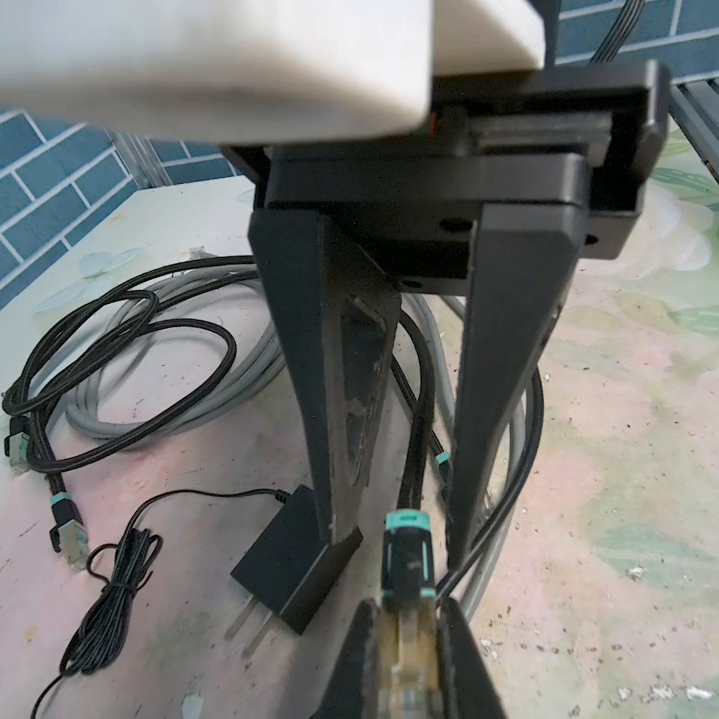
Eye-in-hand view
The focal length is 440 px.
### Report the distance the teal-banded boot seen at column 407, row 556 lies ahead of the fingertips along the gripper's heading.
8 millimeters.

